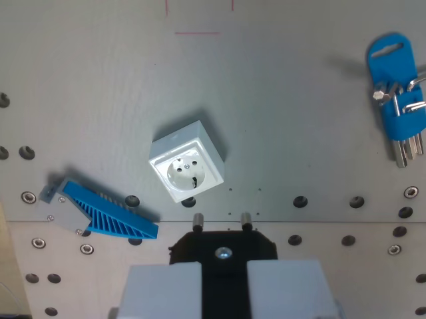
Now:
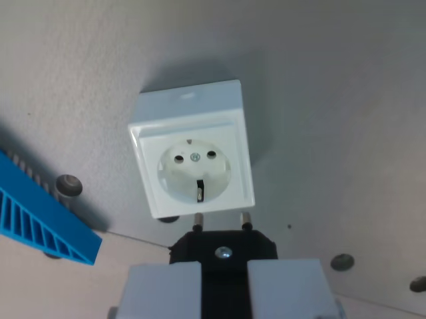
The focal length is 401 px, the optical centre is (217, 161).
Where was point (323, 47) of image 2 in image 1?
[234, 91]
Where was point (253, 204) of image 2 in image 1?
[223, 181]
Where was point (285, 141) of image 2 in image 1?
[236, 143]
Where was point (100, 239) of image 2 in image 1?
[157, 226]
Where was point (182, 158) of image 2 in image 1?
[180, 169]
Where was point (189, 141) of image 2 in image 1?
[179, 159]
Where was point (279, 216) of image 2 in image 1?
[251, 185]
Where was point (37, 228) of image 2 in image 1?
[122, 226]
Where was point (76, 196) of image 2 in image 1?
[138, 206]
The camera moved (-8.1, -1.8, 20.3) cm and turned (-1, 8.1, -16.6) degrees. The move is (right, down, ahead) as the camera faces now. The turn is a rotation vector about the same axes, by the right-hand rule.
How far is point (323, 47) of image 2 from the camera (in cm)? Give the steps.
Same point in image 1: (234, 91)
Lens distortion: small
Without the rotation = (234, 91) rotated by (1, -8.1, 16.6) degrees = (198, 83)
Shift in x = 198 - 323 = -125 px
Pixels from centre = 198 - 217 = -19 px
Depth = (focal length × move right - pixels from centre × move ahead) / shift = (401 × (-8.1) - (-19) × 20.3) / (-125) = (-3248.1 - (-385.7)) / (-125) = -2862.4 / (-125) = 22.9 cm
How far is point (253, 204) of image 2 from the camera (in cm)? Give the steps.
Same point in image 1: (223, 181)
Lens distortion: small
Without the rotation = (223, 181) rotated by (1, -8.1, 16.6) degrees = (162, 167)
Shift in x = 162 - 253 = -91 px
Pixels from centre = 162 - 217 = -55 px
Depth = (focal length × move right - pixels from centre × move ahead) / shift = (401 × (-8.1) - (-55) × 20.3) / (-91) = (-3248.1 - (-1116.5)) / (-91) = -2131.6 / (-91) = 23.4 cm
